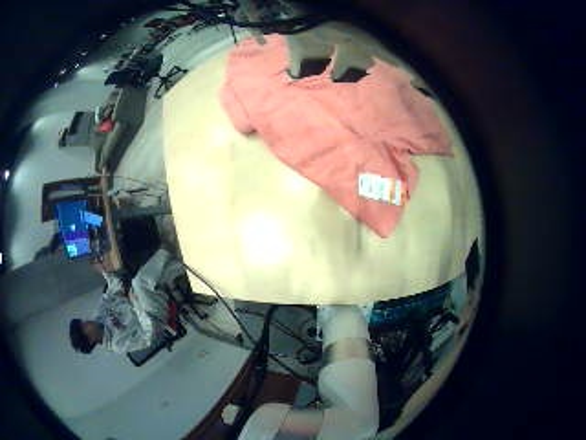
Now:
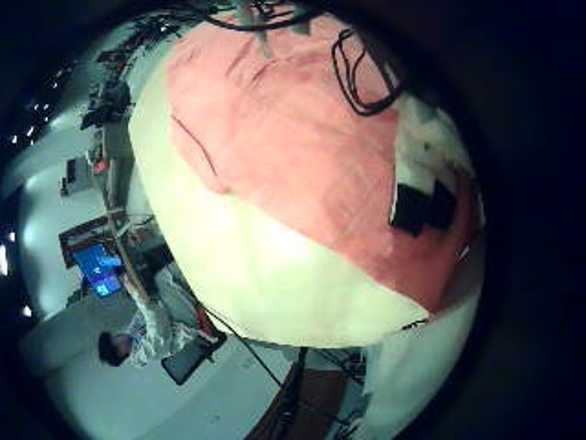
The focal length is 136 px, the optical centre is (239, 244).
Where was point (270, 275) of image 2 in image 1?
[260, 231]
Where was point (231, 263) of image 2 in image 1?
[232, 219]
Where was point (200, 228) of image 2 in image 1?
[214, 190]
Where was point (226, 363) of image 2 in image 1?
[183, 351]
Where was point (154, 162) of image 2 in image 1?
[187, 132]
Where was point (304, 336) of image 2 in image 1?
[276, 289]
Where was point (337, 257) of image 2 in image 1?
[307, 221]
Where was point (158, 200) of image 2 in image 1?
[178, 163]
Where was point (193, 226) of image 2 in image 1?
[207, 188]
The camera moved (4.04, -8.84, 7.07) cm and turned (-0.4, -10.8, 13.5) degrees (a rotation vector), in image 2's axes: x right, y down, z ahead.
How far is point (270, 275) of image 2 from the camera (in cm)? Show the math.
Match in image 1: (260, 231)
Lens distortion: small
Corrected for the turn = (260, 231) rotated by (0.4, 10.8, -13.5) degrees = (283, 222)
Shift in y = 222 - 275 = -53 px
Pixels from centre = 222 - 244 = -22 px
Depth = (focal length * move down - pixels from centre * move ahead) / shift = (136 * (-8.84) - (-22) * 7.07) / (-53) = (-1202.24 - (-155.54)) / (-53) = -1046.7 / (-53) = 19.7 cm
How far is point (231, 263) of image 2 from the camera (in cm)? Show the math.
Match in image 1: (232, 219)
Lens distortion: small
Corrected for the turn = (232, 219) rotated by (0.4, 10.8, -13.5) degrees = (252, 217)
Shift in y = 217 - 263 = -46 px
Pixels from centre = 217 - 244 = -27 px
Depth = (focal length * move down - pixels from centre * move ahead) / shift = (136 * (-8.84) - (-27) * 7.07) / (-46) = (-1202.24 - (-190.89)) / (-46) = -1011.35 / (-46) = 22.0 cm
